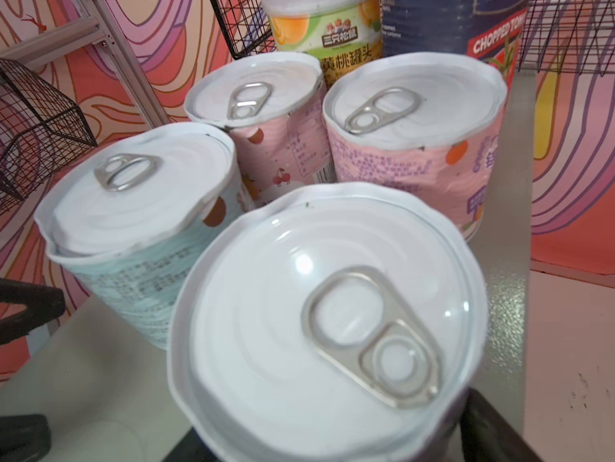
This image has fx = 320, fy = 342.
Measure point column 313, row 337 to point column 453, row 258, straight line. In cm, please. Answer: approximately 3.8 cm
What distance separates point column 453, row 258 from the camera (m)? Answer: approximately 0.075 m
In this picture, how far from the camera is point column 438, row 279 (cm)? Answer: approximately 7.3 cm
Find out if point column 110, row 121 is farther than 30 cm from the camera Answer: yes
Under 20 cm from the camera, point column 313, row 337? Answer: yes
